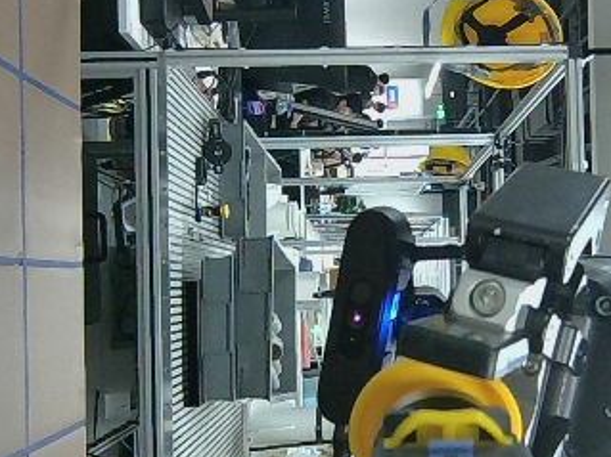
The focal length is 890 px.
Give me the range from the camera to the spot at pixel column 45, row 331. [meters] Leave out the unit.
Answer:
1.214
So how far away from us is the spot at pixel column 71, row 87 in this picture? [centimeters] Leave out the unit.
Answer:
134.9
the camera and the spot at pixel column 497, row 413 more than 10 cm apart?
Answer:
Yes
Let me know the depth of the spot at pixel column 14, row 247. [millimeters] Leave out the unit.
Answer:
1121
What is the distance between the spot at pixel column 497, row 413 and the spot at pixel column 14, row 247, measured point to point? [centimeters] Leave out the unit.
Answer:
101.2
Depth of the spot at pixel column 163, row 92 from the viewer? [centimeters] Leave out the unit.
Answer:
189.2
